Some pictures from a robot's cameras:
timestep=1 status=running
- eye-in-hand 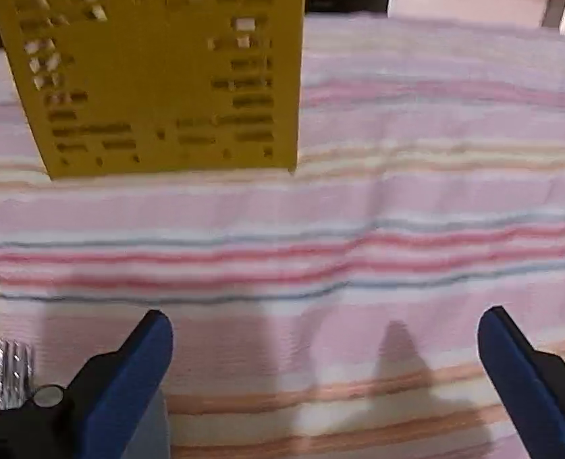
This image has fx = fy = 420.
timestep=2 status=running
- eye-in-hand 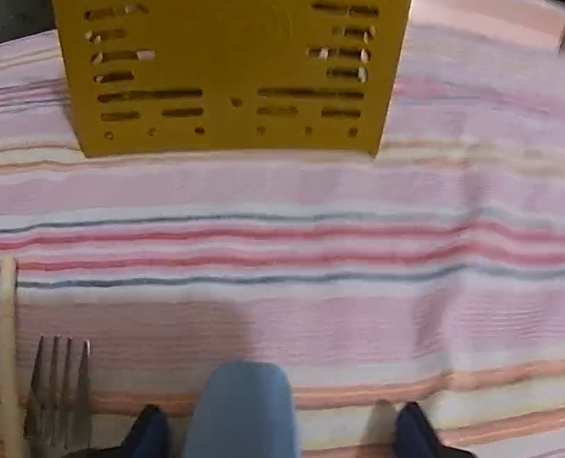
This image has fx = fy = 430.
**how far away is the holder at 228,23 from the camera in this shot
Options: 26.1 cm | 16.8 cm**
16.8 cm

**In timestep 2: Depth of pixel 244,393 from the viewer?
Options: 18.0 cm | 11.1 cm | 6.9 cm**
11.1 cm

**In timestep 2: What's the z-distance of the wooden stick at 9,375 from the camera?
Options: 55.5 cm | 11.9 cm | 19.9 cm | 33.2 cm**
11.9 cm

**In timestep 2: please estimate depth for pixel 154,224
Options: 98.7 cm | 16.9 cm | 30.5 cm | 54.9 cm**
16.9 cm

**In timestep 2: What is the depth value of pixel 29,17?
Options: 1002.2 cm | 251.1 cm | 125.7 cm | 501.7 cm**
125.7 cm

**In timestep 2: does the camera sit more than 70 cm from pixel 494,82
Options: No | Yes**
No

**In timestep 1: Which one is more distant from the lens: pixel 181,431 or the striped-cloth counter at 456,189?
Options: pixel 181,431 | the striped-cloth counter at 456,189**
the striped-cloth counter at 456,189

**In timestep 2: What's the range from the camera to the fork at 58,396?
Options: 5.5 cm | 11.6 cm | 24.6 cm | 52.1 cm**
11.6 cm

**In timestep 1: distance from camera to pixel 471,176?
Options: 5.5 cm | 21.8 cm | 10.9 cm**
21.8 cm

